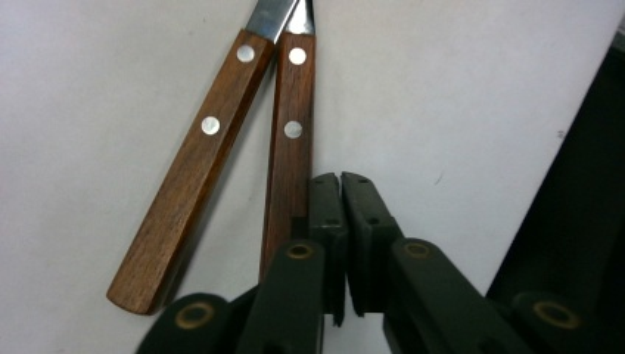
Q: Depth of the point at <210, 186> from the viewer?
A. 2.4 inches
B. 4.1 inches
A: B. 4.1 inches
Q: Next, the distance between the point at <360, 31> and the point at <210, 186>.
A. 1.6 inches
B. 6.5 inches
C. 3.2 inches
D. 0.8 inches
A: C. 3.2 inches
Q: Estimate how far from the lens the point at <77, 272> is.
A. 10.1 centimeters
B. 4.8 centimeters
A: A. 10.1 centimeters
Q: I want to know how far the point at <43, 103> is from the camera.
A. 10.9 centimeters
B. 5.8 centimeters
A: A. 10.9 centimeters
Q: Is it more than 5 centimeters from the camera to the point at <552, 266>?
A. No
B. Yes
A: B. Yes
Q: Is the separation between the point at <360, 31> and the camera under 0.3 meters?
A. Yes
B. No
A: A. Yes
